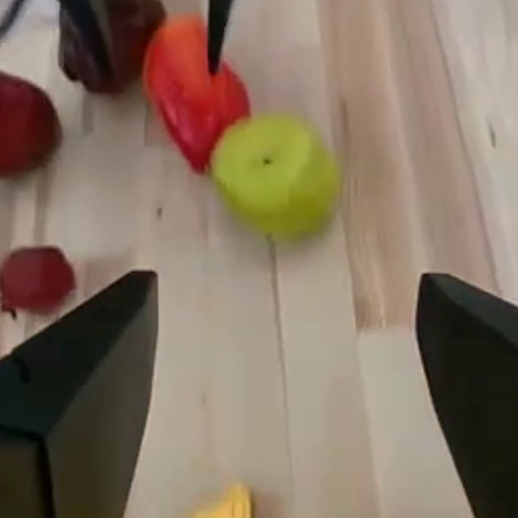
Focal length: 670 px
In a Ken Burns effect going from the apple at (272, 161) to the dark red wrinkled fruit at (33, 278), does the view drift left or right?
Left
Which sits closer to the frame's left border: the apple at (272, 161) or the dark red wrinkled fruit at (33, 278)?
The dark red wrinkled fruit
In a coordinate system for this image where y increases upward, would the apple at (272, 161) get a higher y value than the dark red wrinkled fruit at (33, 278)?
Yes
